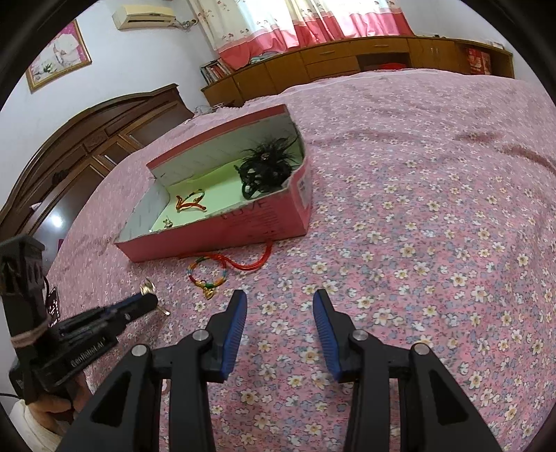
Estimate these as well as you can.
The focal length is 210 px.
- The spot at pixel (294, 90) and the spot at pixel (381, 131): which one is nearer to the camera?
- The spot at pixel (381, 131).
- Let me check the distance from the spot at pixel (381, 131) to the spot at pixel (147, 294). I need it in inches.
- 13.7 inches.
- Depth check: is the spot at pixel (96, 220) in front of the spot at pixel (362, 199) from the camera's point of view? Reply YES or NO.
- NO.
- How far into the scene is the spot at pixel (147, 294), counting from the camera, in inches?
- 6.7 inches.
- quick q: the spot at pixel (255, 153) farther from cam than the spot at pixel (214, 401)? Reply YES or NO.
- YES.
